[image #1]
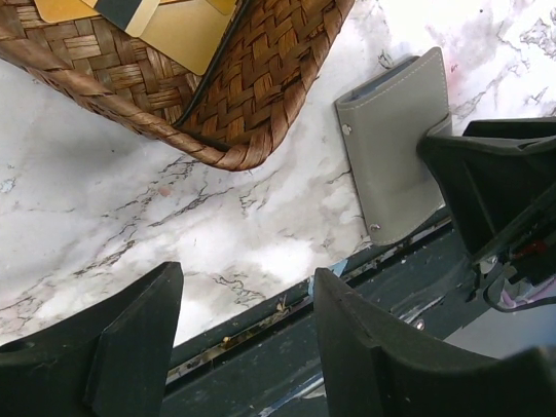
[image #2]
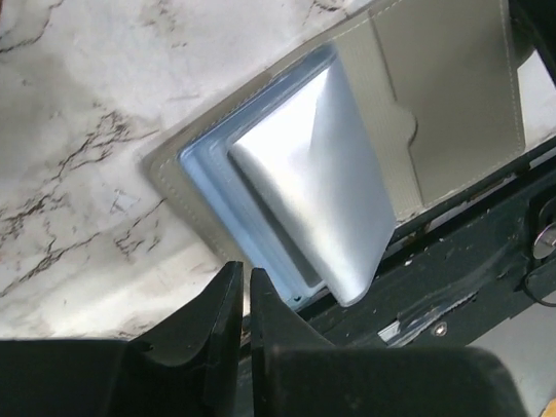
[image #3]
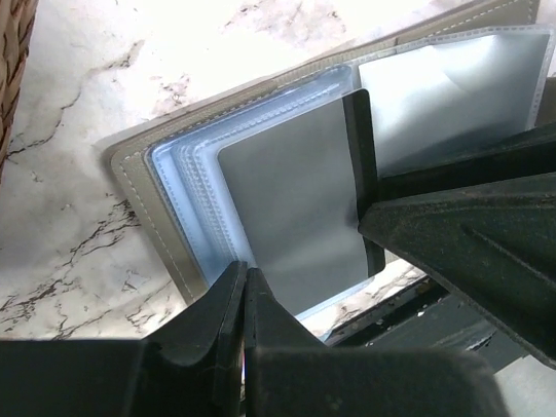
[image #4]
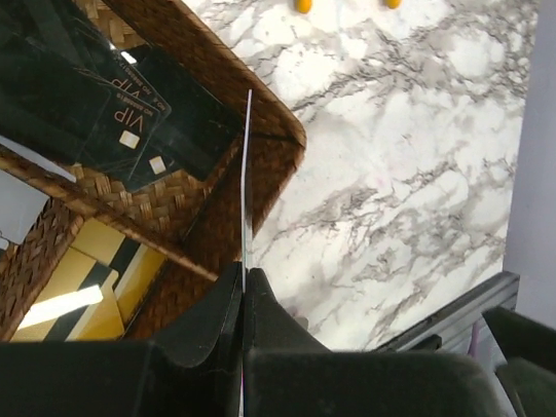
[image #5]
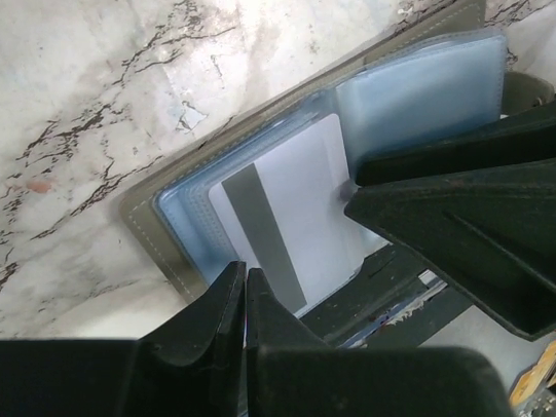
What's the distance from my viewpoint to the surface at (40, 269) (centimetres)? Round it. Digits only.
13
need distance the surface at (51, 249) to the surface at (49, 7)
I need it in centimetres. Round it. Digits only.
7
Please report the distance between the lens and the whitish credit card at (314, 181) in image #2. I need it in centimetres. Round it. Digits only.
16
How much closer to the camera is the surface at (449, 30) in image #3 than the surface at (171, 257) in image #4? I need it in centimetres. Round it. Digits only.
7
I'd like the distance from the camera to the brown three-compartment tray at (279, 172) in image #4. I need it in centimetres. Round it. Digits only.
26
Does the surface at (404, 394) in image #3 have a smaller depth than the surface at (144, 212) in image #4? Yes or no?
yes
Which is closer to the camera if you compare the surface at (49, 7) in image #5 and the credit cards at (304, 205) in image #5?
surface at (49, 7) in image #5
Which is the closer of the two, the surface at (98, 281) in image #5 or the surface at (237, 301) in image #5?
surface at (237, 301) in image #5
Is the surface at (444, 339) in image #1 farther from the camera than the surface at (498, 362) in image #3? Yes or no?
yes
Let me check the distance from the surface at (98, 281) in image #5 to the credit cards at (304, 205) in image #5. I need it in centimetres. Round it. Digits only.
8
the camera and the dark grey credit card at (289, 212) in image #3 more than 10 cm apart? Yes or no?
yes
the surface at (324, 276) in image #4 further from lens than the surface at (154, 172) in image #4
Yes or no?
yes
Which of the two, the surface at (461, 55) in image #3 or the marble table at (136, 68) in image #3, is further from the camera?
surface at (461, 55) in image #3
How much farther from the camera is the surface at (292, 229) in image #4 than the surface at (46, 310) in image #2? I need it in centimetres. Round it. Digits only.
22
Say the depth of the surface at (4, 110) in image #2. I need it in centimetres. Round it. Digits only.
12
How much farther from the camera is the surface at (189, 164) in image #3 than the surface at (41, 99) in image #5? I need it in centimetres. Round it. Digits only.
2
